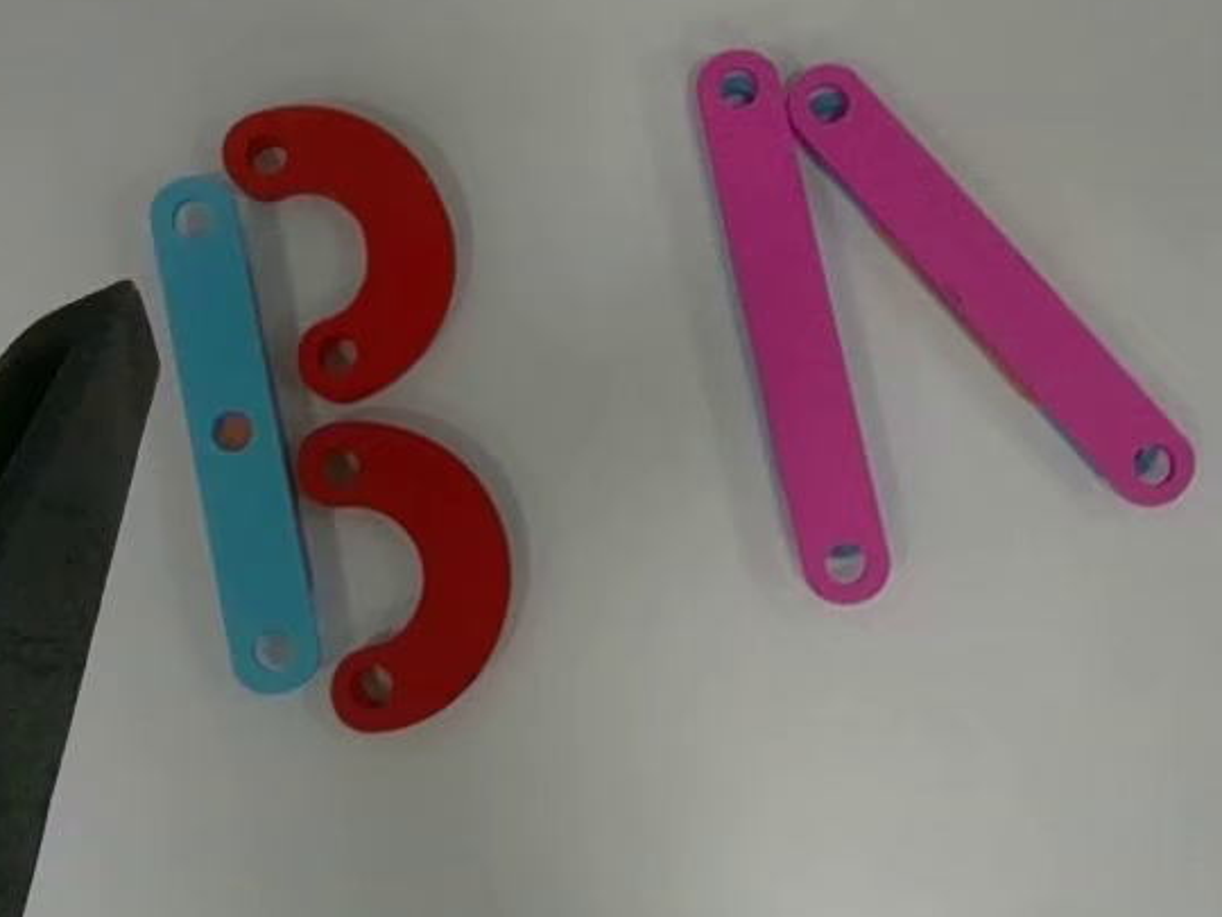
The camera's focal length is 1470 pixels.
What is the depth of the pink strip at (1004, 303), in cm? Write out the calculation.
Real span ≈ 13.1 cm
Edge pixels: (799, 75), (1176, 494)
Apparent span = √((1176 − 799)² + (494 − 75)²) = 564 px
Distance = focal length × real span ÷ apparent span = 1470 × 13.1 ÷ 564 = 34.1 cm
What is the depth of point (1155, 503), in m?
0.34
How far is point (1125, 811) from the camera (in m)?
0.34
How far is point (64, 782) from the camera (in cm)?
33.7
